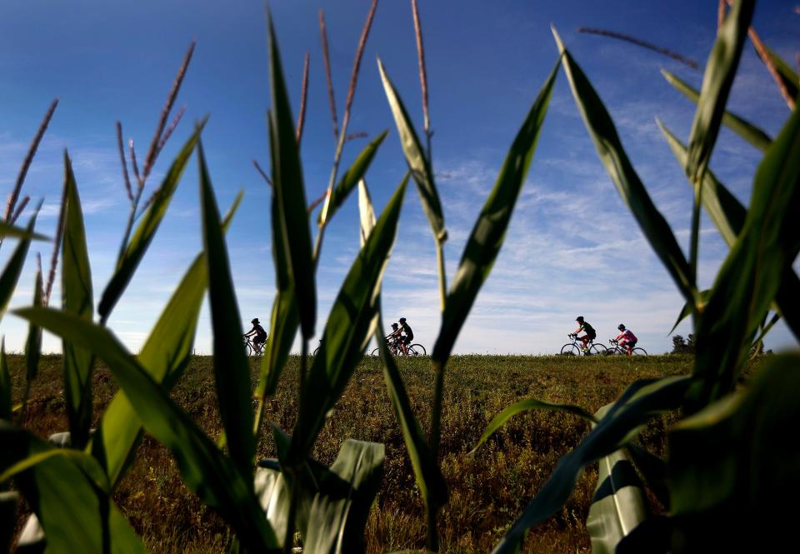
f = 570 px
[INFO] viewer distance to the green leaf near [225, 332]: 71.4 cm
